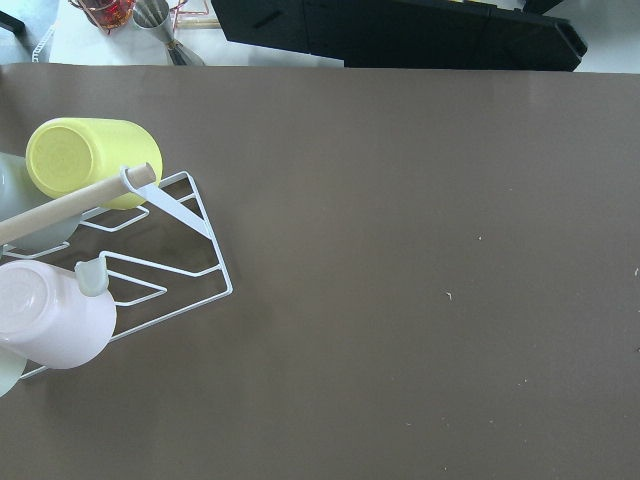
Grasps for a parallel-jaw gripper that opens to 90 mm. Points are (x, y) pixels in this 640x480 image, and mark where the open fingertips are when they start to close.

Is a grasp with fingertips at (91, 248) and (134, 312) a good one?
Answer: Yes

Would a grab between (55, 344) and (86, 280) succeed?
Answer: No

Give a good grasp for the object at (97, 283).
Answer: [[94, 304], [130, 245]]

